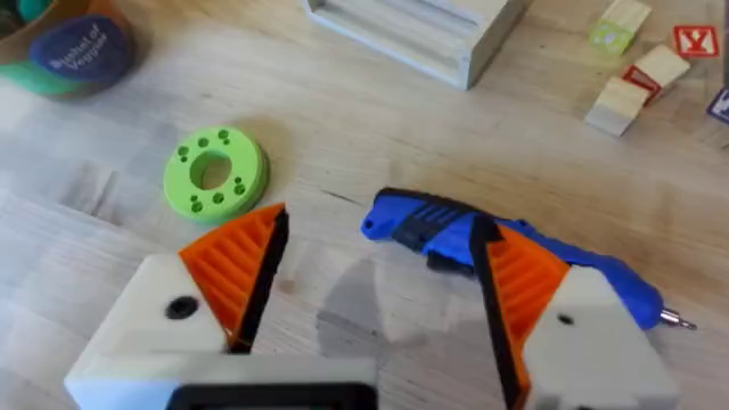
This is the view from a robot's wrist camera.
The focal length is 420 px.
Prompt: is the screwdriver located at (455, 237) nearer to camera compared to point (375, 138)
1. No
2. Yes
Response: 2

Prompt: is point (80, 196) nearer to camera compared to point (411, 229)
1. No
2. Yes
Response: 1

Prompt: is point (466, 270) nearer to camera compared to point (652, 23)
1. Yes
2. No
Response: 1

Prompt: Is point (668, 91) nearer than 0.2 metres to the camera or not?
1. No
2. Yes
Response: 1

Prompt: From where this photo was taken, how far away is point (578, 219)?
1. 0.165 metres
2. 0.321 metres
Response: 2

